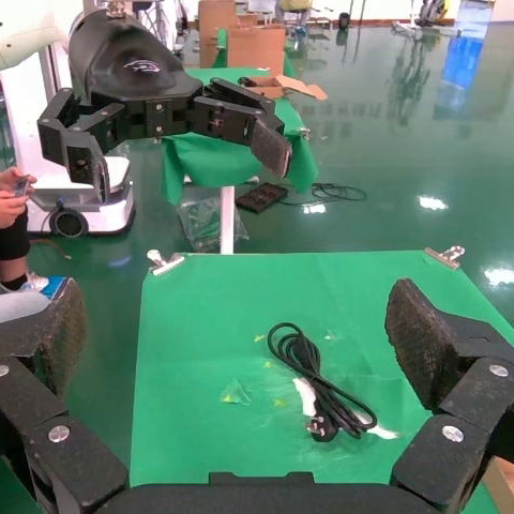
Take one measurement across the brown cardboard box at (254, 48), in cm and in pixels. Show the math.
Physical size ~ 31.7 cm
Edges: (229, 48), (284, 50)
Apparent size = sqrt((284 - 229)**2 + (50 - 48)**2) = 55 px
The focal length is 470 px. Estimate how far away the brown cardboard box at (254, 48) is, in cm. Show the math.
Distance = focal length * physical size / apparent size = 470 * 31.7 / 55 = 270.9 cm
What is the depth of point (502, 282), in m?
2.01
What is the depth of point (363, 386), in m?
0.66
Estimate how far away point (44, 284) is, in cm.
201.4
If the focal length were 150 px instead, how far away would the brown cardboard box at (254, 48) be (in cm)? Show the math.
Distance = focal length * physical size / apparent size = 150 * 31.7 / 55 = 86.5 cm
